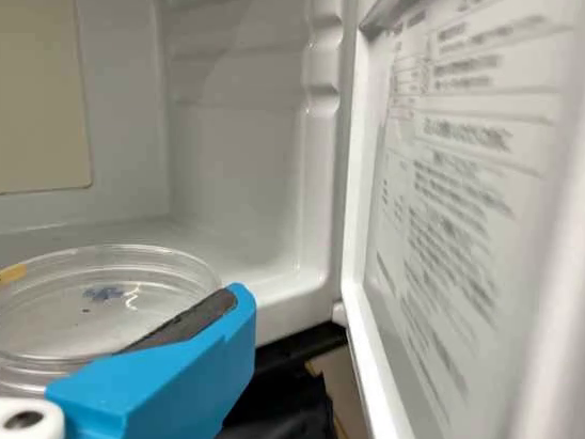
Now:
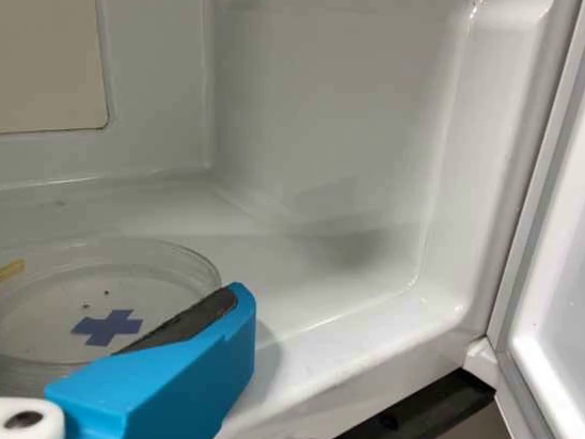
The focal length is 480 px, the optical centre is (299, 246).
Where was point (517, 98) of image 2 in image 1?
[331, 153]
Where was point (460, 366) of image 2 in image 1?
[330, 319]
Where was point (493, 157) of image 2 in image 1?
[326, 186]
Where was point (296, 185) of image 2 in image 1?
[226, 217]
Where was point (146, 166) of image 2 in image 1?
[120, 212]
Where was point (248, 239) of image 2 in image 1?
[193, 254]
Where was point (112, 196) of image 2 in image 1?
[95, 233]
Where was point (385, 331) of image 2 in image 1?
[274, 292]
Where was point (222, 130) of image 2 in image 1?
[175, 185]
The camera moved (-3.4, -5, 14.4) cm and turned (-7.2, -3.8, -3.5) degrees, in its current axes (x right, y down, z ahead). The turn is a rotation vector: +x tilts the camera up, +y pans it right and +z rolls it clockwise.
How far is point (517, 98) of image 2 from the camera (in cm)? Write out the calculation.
In image 1: (331, 153)
Lens distortion: small
Without the rotation = (331, 153) rotated by (7.2, 3.8, 3.5) degrees = (373, 91)
Disparity in x = 373 - 517 = -144 px
Pixels from centre = 373 - 299 = 74 px
Depth = (focal length * move right - pixels from centre * move ahead) / disparity = (480 * (-3.4) - 74 * 14.4) / (-144) = (-1632 - 1065.6) / (-144) = -2697.6 / (-144) = 18.7 cm
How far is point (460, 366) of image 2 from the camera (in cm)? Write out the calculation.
In image 1: (330, 319)
Lens distortion: small
Without the rotation = (330, 319) rotated by (7.2, 3.8, 3.5) degrees = (359, 261)
Disparity in y = 261 - 366 = -105 px
Pixels from centre = 261 - 246 = 15 px
Depth = (focal length * move down - pixels from centre * move ahead) / disparity = (480 * (-5) - 15 * 14.4) / (-105) = (-2400 - 216) / (-105) = -2616 / (-105) = 24.9 cm
